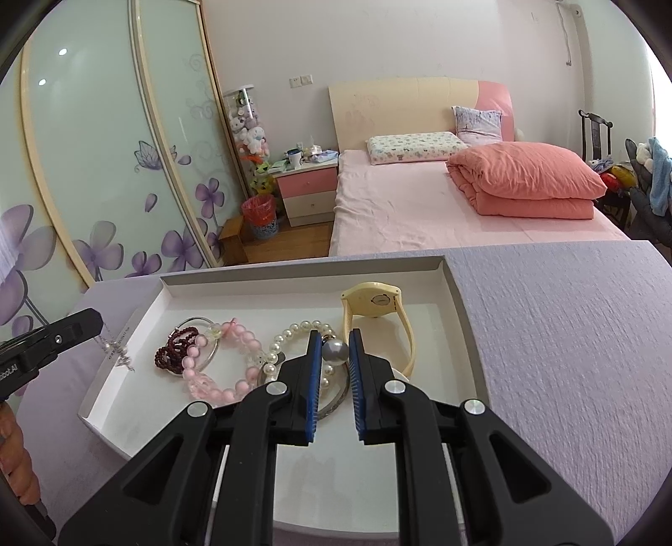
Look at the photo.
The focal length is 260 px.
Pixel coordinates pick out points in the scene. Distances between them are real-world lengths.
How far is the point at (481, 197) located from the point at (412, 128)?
approx. 1.14 m
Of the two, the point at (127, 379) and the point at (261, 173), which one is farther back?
the point at (261, 173)
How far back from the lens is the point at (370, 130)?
approx. 1.73 m
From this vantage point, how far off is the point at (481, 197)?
approx. 0.87 m
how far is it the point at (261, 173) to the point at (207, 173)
approx. 0.43 m
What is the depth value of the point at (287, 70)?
approx. 1.52 m
